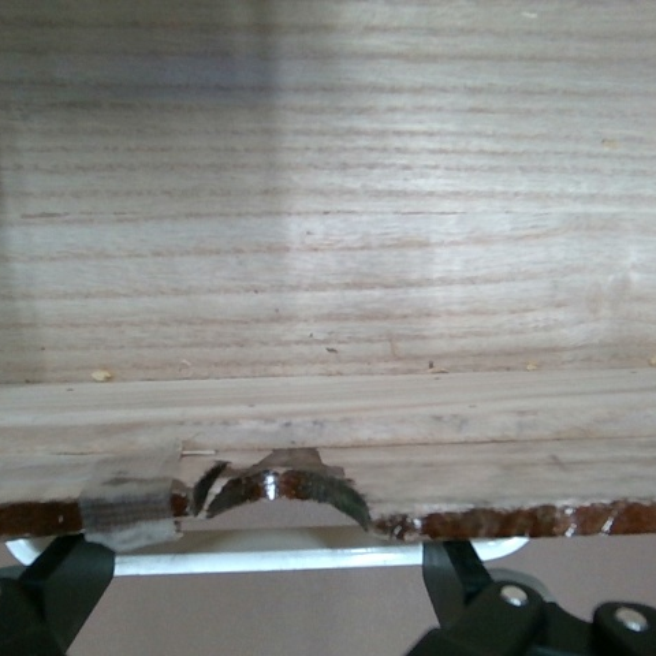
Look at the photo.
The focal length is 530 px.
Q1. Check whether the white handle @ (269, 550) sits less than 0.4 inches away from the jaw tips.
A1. nope

